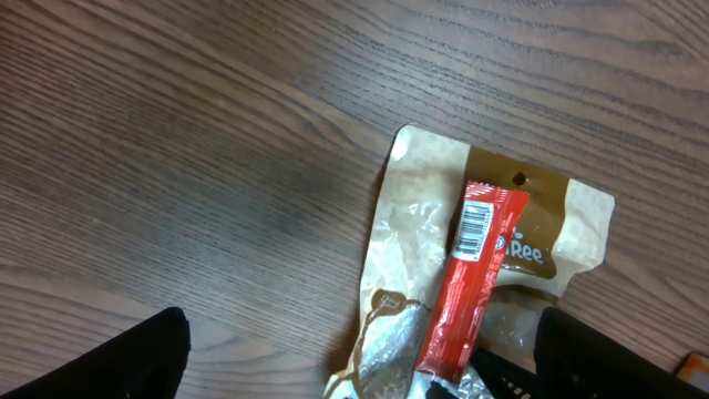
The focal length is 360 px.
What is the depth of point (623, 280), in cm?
25.7
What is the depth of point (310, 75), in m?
0.19
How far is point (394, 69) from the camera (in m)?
0.20
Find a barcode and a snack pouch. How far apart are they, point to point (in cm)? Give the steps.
Barcode: at (473, 227), depth ≈ 19.1 cm
Snack pouch: at (557, 243), depth ≈ 22.0 cm
Gap in the image plane ≈ 6.3 cm
Depth gap = 22.0 - 19.1 = 2.9 cm
Total distance = √(gap in the image plane² + depth gap²) = √(6.3² + 2.9²) = 6.9 cm
